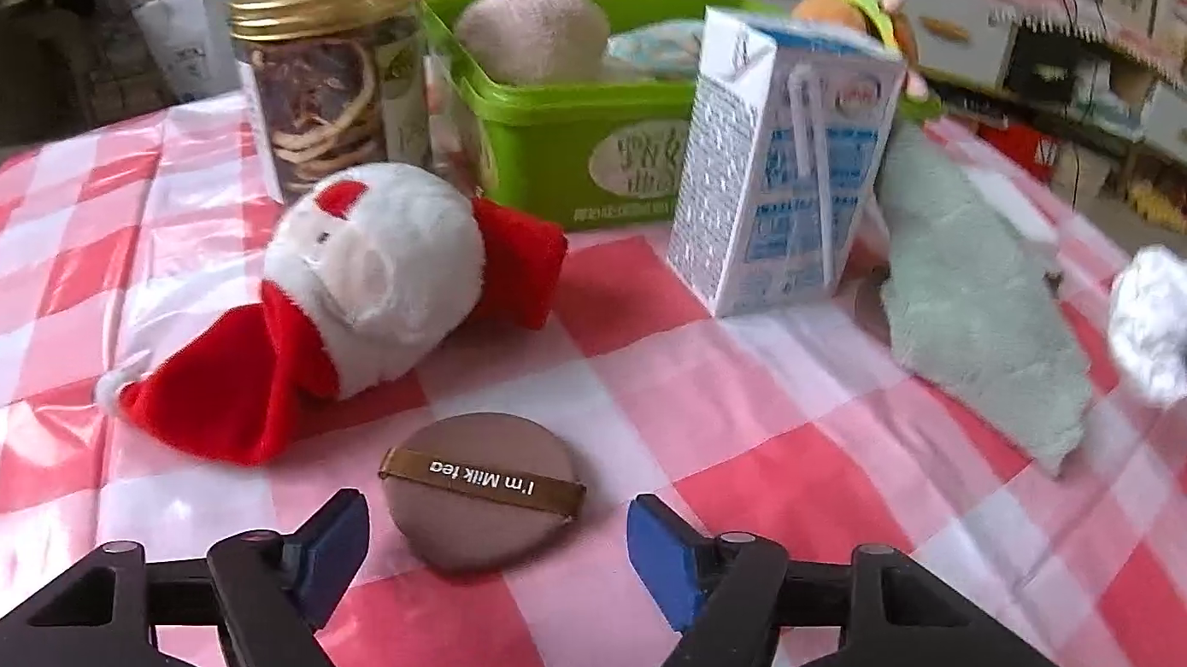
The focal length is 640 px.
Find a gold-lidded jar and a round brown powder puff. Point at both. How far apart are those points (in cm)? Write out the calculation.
Gold-lidded jar: pixel (325, 83), depth: about 23.2 cm
Round brown powder puff: pixel (483, 510), depth: about 16.4 cm
Gap in the image plane: about 16.4 cm
Depth gap = 23.2 - 16.4 = 6.8 cm
Distance = sqrt(gap in the image plane^2 + depth gap^2) = sqrt(16.4^2 + 6.8^2) = 17.8 cm
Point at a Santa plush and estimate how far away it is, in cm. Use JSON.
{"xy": [367, 288], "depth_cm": 17.6}
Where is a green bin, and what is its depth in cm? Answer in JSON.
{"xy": [564, 143], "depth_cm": 23.8}
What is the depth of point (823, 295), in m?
0.236
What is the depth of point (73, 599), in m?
0.075
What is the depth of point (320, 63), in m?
0.226
